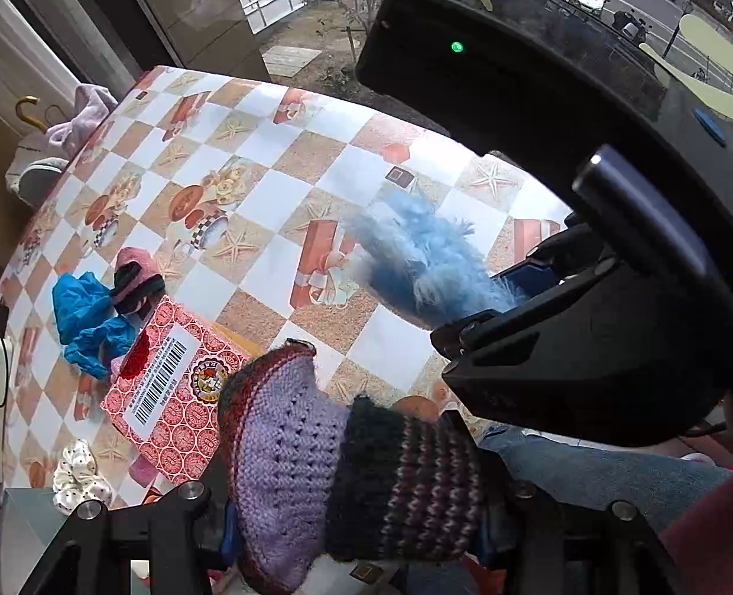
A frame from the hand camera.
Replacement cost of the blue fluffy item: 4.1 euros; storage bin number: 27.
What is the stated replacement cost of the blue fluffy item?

The stated replacement cost is 4.1 euros.

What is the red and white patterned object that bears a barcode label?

It is a small cardboard box.

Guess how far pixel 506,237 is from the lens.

328mm

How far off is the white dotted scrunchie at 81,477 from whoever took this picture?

268mm

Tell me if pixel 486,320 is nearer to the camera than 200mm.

Yes

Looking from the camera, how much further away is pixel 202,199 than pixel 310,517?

310mm

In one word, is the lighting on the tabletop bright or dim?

Bright

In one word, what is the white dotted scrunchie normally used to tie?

Hair

